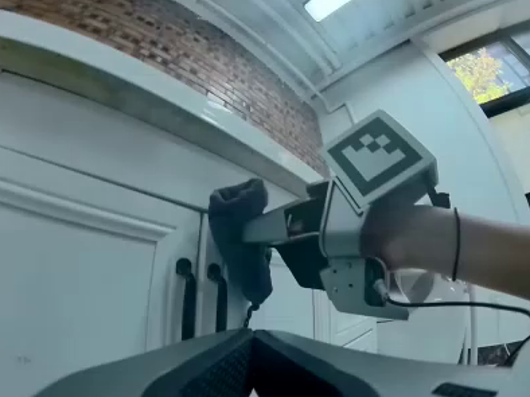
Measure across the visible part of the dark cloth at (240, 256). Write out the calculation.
Physical size ≈ 13.1 cm
Endpoints: (237, 185), (242, 295)
Size in the image = √((242 − 237)² + (295 − 185)²) = 110 px
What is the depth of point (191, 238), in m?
0.247
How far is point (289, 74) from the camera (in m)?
1.918
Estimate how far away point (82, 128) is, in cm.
17.7
